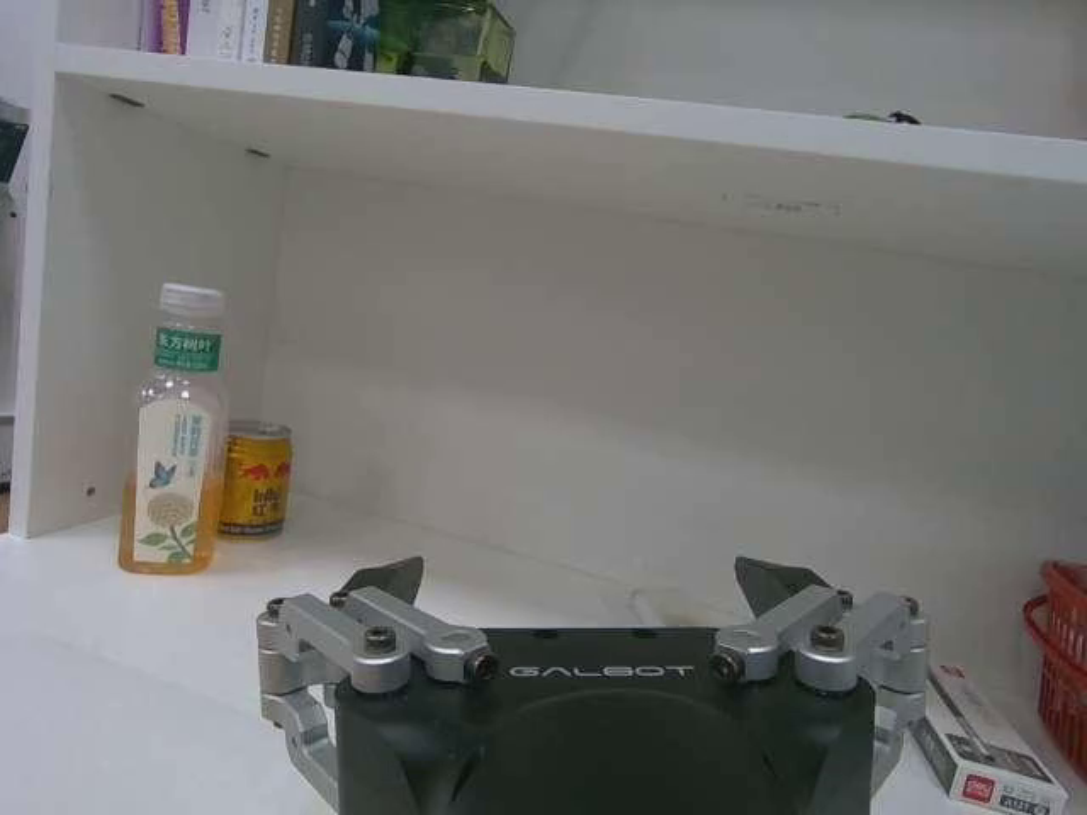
The physical length of the bottle at pixel (175, 483) comes to roughly 8 inches.
Measured from the camera, the farther of the small can at pixel (259, 445) and the bottle at pixel (175, 483) is the small can.
The red basket at pixel (1062, 703) lies at a distance from the small can at pixel (259, 445) of about 24 inches.
